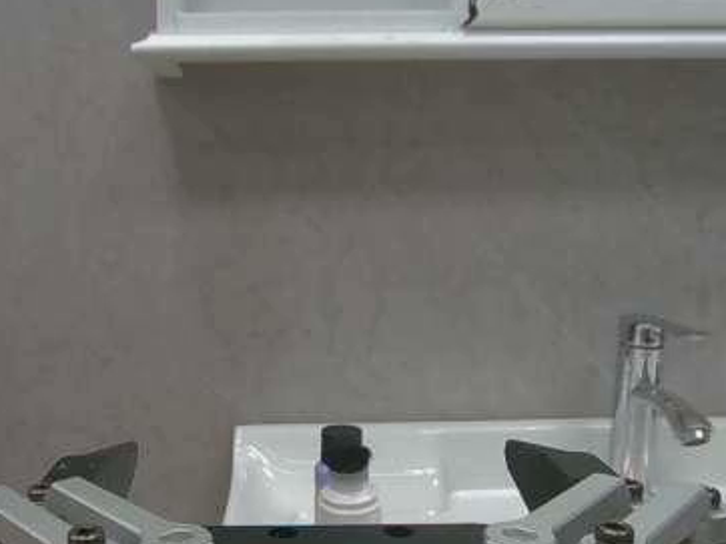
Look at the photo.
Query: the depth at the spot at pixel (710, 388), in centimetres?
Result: 89.7 cm
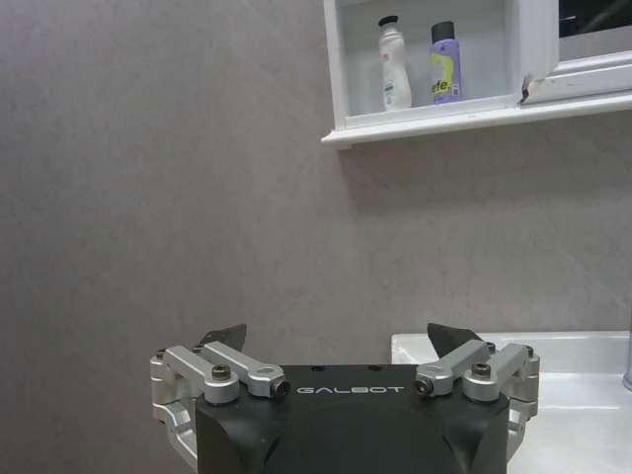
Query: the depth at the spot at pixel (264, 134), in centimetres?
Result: 77.4 cm
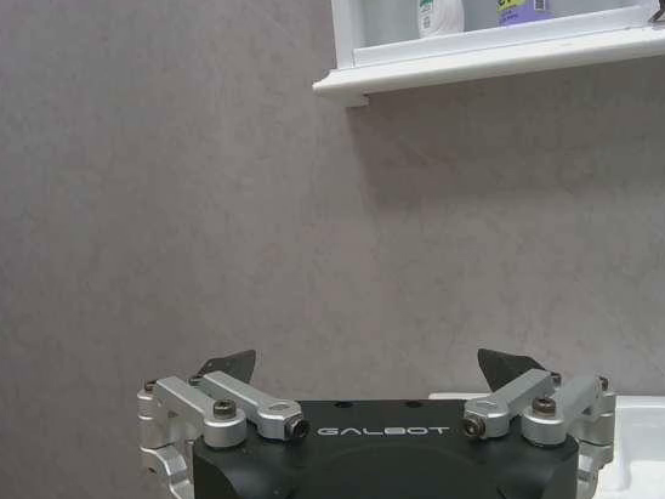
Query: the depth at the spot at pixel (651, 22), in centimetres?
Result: 39.1 cm
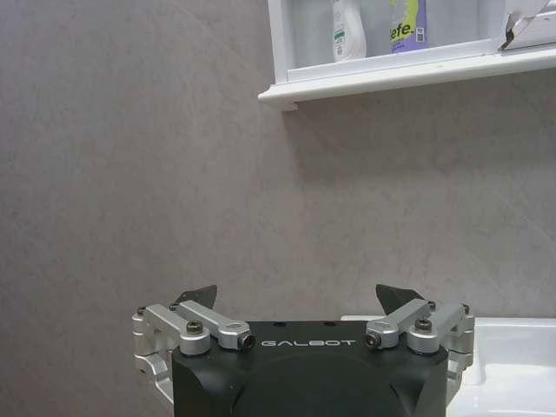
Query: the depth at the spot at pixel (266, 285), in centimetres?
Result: 65.0 cm
